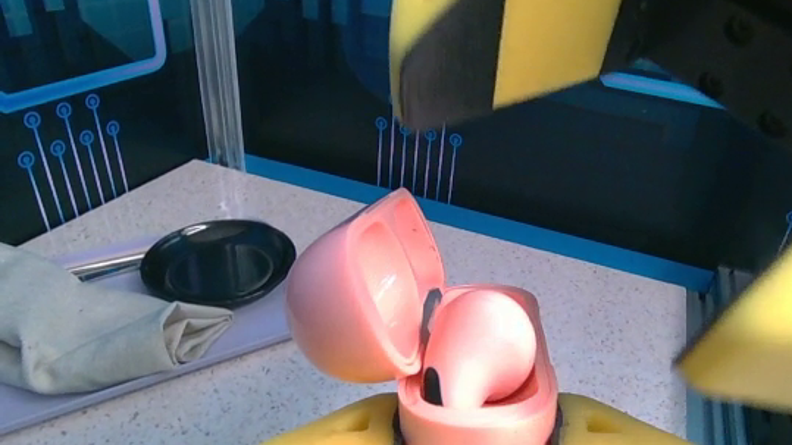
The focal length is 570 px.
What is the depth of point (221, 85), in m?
0.818
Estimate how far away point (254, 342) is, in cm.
50.9
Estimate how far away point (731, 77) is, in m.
0.128
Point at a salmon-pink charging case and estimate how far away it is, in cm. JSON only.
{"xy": [373, 309], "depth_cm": 6.7}
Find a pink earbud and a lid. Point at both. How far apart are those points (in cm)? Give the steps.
Pink earbud: pixel (481, 342), depth ≈ 7.4 cm
Lid: pixel (360, 284), depth ≈ 6.6 cm
Offset across the image ≈ 1.6 cm
Depth offset = 7.4 − 6.6 = 0.8 cm
Distance = √(offset across the image² + depth offset²) = √(1.6² + 0.8²) = 1.8 cm
